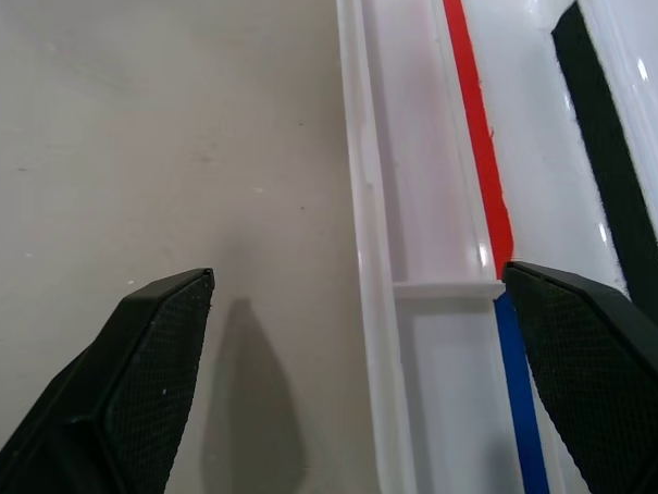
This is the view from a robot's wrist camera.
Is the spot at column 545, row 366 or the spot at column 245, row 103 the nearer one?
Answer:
the spot at column 545, row 366
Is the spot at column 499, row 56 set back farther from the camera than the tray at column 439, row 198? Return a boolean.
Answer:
true
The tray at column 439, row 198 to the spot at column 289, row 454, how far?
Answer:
7.3 centimetres
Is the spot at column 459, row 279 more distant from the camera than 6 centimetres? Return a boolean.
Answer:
true
